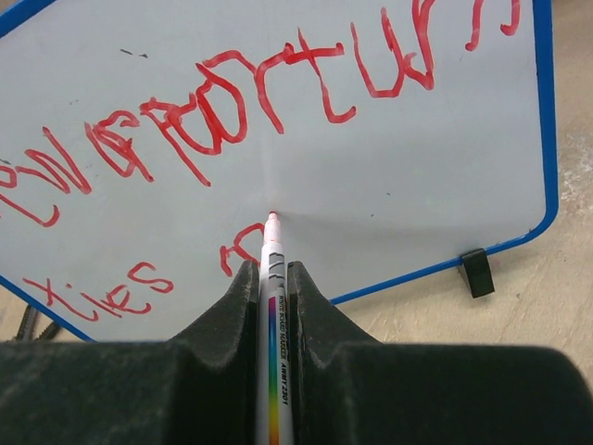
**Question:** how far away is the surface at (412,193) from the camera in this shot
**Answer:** 20.2 cm

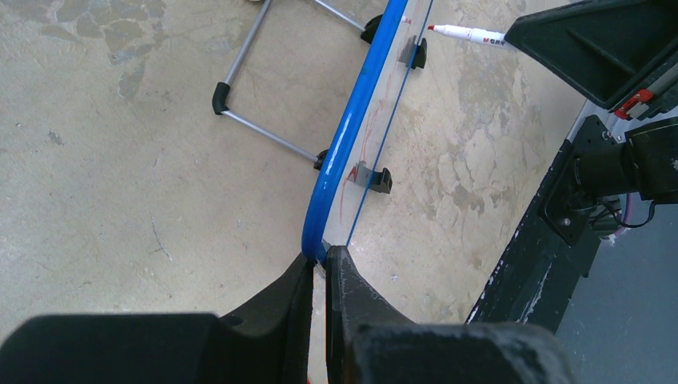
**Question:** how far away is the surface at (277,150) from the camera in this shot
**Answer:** 29.8 cm

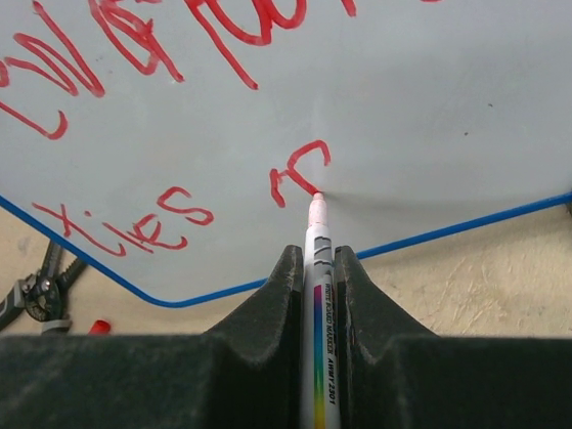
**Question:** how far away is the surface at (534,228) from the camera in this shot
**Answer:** 21.6 cm

